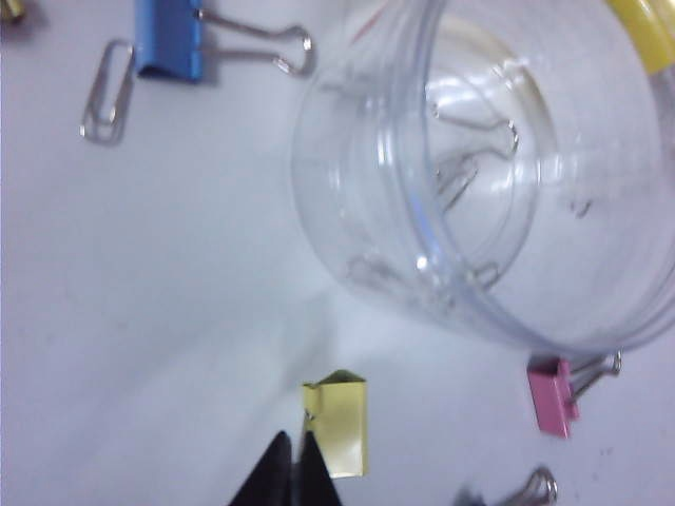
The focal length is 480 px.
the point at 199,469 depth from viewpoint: 5 inches
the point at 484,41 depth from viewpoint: 7 inches
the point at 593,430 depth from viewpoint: 8 inches
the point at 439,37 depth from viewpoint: 6 inches
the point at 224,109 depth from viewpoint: 5 inches
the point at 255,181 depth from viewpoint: 5 inches
